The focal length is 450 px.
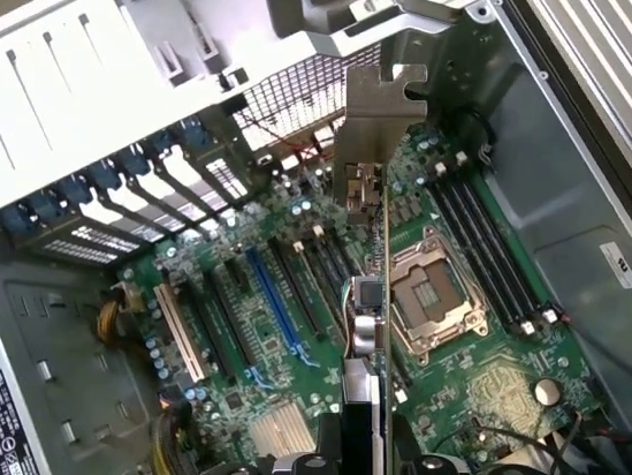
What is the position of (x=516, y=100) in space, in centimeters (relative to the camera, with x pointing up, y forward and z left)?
(8.6, 28.5, -12.6)

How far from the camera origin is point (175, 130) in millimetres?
291

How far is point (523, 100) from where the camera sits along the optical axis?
0.28m

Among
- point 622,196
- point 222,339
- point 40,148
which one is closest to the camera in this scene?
point 622,196

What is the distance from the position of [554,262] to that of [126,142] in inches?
12.14

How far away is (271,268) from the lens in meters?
0.39

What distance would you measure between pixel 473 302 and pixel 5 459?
1.078 feet

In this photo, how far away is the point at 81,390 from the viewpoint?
28.6cm

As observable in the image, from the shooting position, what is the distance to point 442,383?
1.188 feet

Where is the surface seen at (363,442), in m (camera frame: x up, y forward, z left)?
(-0.058, 0.125, -0.013)

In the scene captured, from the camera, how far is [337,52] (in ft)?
0.89

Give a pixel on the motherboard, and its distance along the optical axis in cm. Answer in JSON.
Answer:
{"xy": [307, 311], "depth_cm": 37.3}

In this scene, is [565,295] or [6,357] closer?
[6,357]

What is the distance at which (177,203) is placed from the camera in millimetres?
348

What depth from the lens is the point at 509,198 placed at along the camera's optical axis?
36.9cm

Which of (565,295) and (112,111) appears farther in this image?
(112,111)

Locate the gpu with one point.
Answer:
(372,266)

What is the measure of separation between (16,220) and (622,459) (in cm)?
47.7

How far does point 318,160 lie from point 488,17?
0.601 feet
